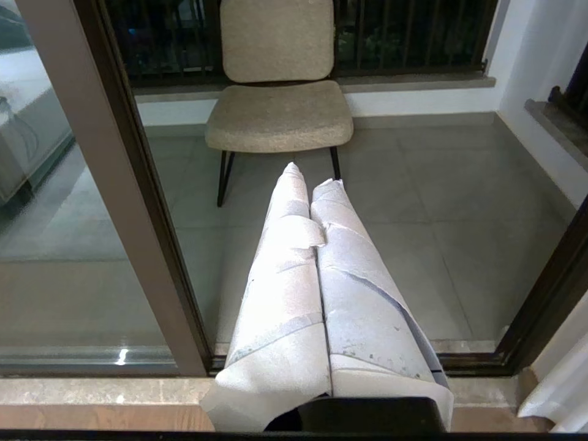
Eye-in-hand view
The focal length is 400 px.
Camera distance of the spot at (209, 87)?
Roughly 7.3 feet
Camera distance of the spot at (121, 117)?
Roughly 2.1 feet
Camera distance of the spot at (253, 44)?
Roughly 6.2 feet
Camera distance of the spot at (393, 142)?
Roughly 7.1 feet
Camera distance of the spot at (407, 107)?
Roughly 7.5 feet
